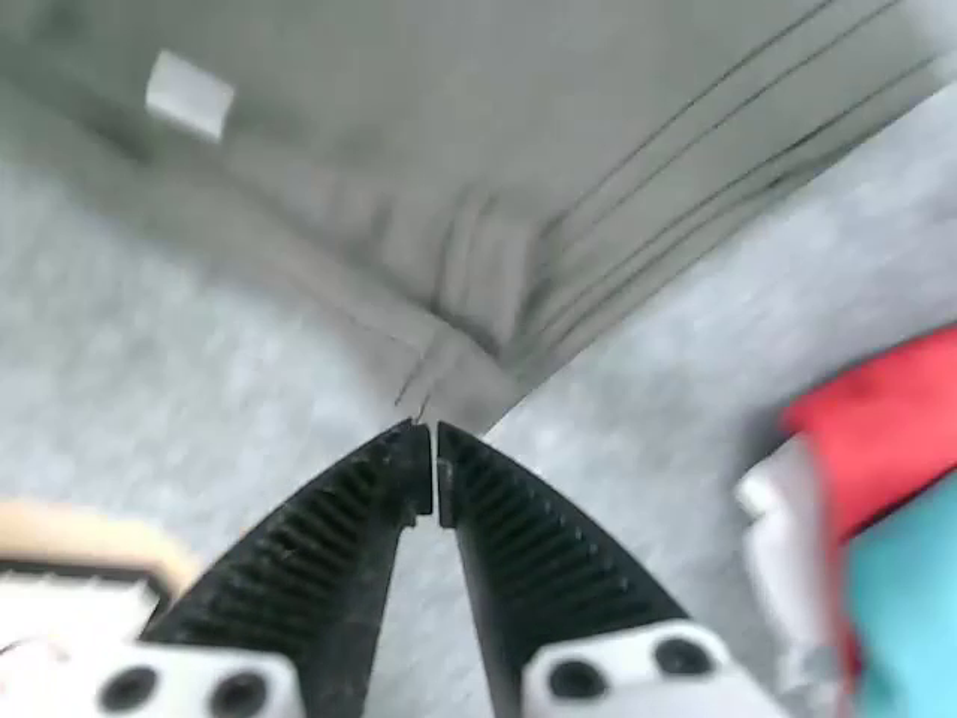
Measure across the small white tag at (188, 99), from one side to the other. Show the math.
Real span ≈ 1.5 cm
Edges: (175, 126), (203, 70)
Span in the image = √((203 − 175)² + (126 − 70)²) = 63 px
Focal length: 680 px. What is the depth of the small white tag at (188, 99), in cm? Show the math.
Depth = focal length × real span / span in the image = 680 × 1.5 / 63 = 16.2 cm
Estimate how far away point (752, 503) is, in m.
0.201
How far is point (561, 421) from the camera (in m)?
0.198
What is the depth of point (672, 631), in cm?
8.1
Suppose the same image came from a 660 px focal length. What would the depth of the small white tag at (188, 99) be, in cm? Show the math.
Depth = focal length × real span / span in the image = 660 × 1.5 / 63 = 15.7 cm
